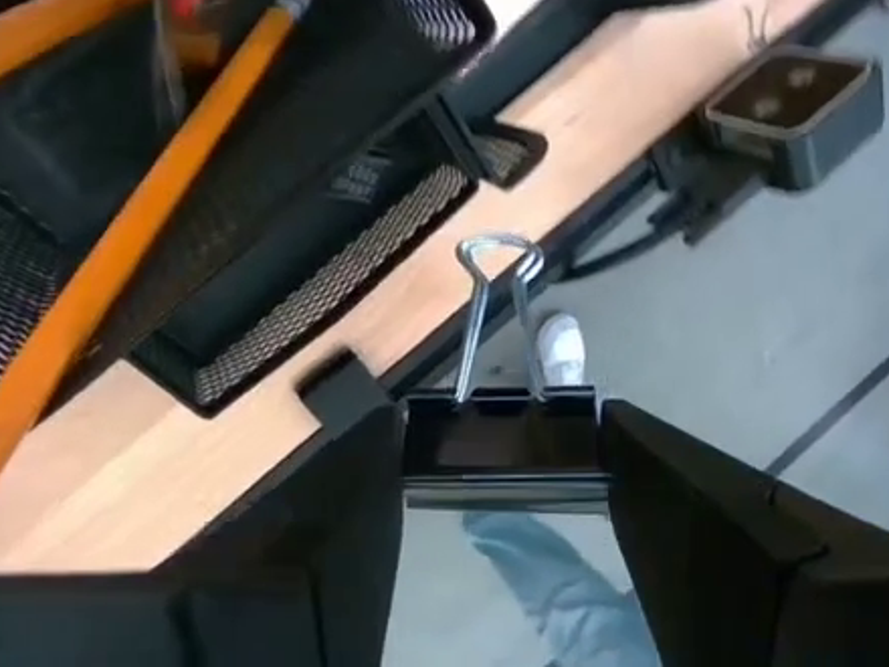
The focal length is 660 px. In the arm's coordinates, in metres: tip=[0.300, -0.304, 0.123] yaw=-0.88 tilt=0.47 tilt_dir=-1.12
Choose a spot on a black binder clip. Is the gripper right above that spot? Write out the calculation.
Black binder clip: at (504, 437)
Where the gripper would land: (496, 423)
Error right in the image ~ -0.005 m
Error up in the image ~ 0.004 m
Image right, in the arm's axes = (cos(yaw), sin(yaw)) = (cos(-0.88), sin(-0.88)) = (0.637, -0.771)
Image up, in the arm's axes = (-sin(yaw), cos(yaw)) = (0.771, 0.637)
Move = error right * image right + error up * image up = -0.005 * (0.637, -0.771) + 0.004 * (0.771, 0.637) = (0.000, 0.006) m
Target = tip + move = (0.300, -0.304) + (0.000, 0.006) = (0.300, -0.298) m
Length of the move = sqrt(0.000**2 + 0.006**2) = 0.006 m
Lined up (within 0.02 m)? 0.006 < 0.02, so yes
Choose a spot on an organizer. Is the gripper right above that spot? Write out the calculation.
Organizer: at (320, 261)
Where the gripper would land: (496, 423)
Error right in the image ~ 0.004 m
Error up in the image ~ -0.014 m, ignoring height (the point only appears above the landing spot because of the viewpoint)
Image right, in the arm's axes = (cos(yaw), sin(yaw)) = (cos(-0.88), sin(-0.88)) = (0.637, -0.771)
Image up, in the arm's axes = (-sin(yaw), cos(yaw)) = (0.771, 0.637)
Move = error right * image right + error up * image up = 0.004 * (0.637, -0.771) + (-0.014) * (0.771, 0.637) = (-0.008, -0.012) m
Target = tip + move = (0.300, -0.304) + (-0.008, -0.012) = (0.292, -0.316) m
Length of the move = sqrt((-0.008)**2 + (-0.012)**2) = 0.014 m
Lined up (within 0.02 m)? 0.014 < 0.02, so yes
